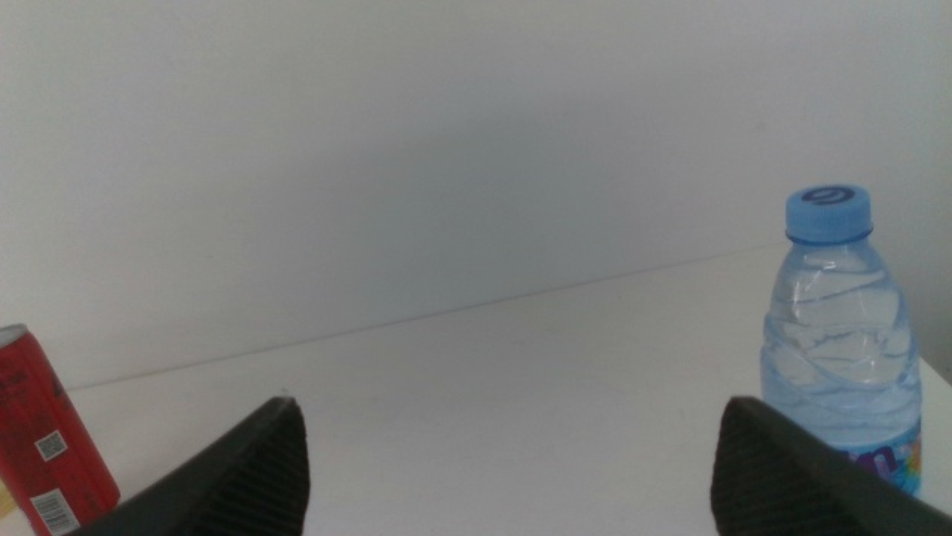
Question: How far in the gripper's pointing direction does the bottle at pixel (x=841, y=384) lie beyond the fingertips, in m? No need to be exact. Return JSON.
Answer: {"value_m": 0.14}

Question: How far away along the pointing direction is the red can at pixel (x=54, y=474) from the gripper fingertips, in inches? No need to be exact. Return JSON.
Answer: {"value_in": 11}

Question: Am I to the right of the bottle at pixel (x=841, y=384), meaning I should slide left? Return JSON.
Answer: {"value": false}

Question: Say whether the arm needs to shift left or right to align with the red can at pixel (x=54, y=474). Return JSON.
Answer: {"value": "left"}

